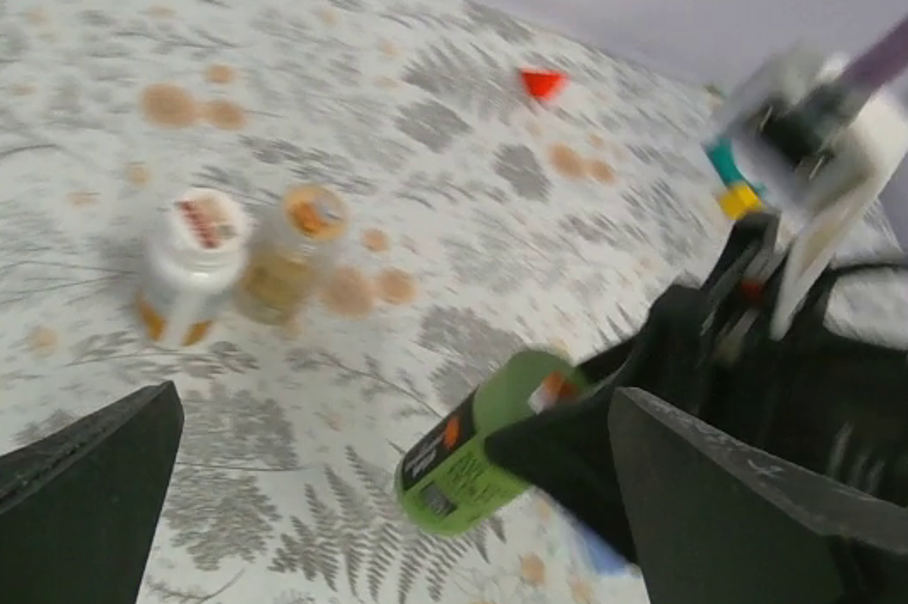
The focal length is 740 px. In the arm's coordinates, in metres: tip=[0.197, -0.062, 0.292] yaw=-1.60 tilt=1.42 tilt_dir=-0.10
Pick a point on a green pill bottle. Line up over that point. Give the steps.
Green pill bottle: pixel (451, 488)
Where the gripper would land: (166, 602)
Error right in the picture ≈ 0.101 m
Error up in the picture ≈ 0.039 m
Picture right, in the arm's axes = (cos(yaw), sin(yaw)) = (cos(-1.60), sin(-1.60)) = (-0.029, -1.000)
Picture up, in the arm's axes = (-sin(yaw), cos(yaw)) = (1.000, -0.029)
Move = error right · picture right + error up · picture up = 0.101 · (-0.029, -1.000) + 0.039 · (1.000, -0.029) = (0.036, -0.102) m
New position = tip + move = (0.197, -0.062) + (0.036, -0.102) = (0.233, -0.164) m
Distance to move = √(0.036² + (-0.102)²) = 0.108 m
Lined up already (within 0.02 m)? 0.108 ≥ 0.02, so no
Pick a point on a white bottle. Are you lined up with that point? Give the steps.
White bottle: pixel (195, 255)
Where the gripper would land: (166, 602)
Error right in the picture ≈ -0.024 m (measured in the arm's xy plane; from this camera angle, the point appears right of the landing spot)
Error up in the picture ≈ 0.144 m
Picture right, in the arm's axes = (cos(yaw), sin(yaw)) = (cos(-1.60), sin(-1.60)) = (-0.029, -1.000)
Picture up, in the arm's axes = (-sin(yaw), cos(yaw)) = (1.000, -0.029)
Move = error right · picture right + error up · picture up = -0.024 · (-0.029, -1.000) + 0.144 · (1.000, -0.029) = (0.145, 0.020) m
New position = tip + move = (0.197, -0.062) + (0.145, 0.020) = (0.342, -0.042) m
Distance to move = √(0.145² + 0.020²) = 0.146 m
Lined up (within 0.02 m)? 0.146 ≥ 0.02, so no
